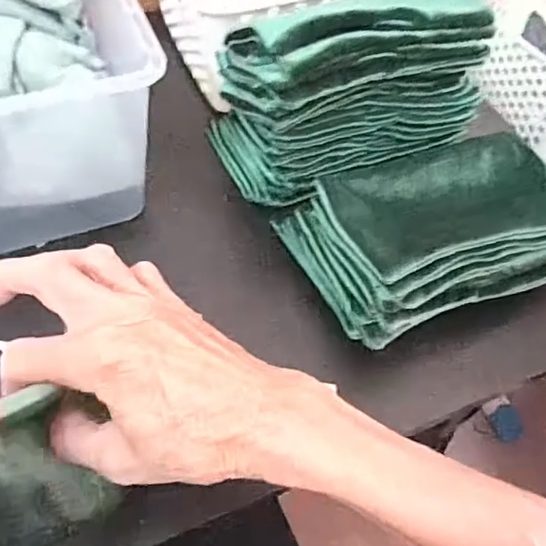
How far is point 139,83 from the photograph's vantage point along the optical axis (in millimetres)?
323

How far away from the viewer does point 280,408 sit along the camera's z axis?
0.246 meters

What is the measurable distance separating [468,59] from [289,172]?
157mm

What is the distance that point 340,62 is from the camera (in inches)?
14.38

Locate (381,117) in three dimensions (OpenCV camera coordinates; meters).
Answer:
(0.081, -0.116, 0.423)

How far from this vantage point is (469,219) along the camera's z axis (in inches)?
15.11

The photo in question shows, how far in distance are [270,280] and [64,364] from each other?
39.8 cm

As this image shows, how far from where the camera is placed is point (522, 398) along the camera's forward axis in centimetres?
88.2

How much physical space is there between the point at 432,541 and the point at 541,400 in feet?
2.350

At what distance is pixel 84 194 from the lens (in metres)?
0.402

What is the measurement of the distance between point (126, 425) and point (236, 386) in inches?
1.88

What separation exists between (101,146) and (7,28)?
0.114 metres

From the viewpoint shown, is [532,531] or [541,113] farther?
[541,113]

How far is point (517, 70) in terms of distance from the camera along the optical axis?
0.592 metres

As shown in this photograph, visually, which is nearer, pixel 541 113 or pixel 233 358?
pixel 233 358

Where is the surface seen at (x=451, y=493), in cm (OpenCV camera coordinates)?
(7.7, 9.5, 25.2)

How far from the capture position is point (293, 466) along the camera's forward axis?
24.0 centimetres

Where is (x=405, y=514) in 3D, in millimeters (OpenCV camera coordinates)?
(54, 98, 239)

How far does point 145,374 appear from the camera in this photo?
240mm

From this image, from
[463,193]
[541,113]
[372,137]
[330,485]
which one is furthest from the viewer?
[541,113]

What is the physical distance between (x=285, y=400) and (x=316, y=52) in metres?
0.219

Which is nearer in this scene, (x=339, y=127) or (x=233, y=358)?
(x=233, y=358)

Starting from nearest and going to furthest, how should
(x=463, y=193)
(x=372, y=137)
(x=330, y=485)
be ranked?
(x=330, y=485) → (x=463, y=193) → (x=372, y=137)
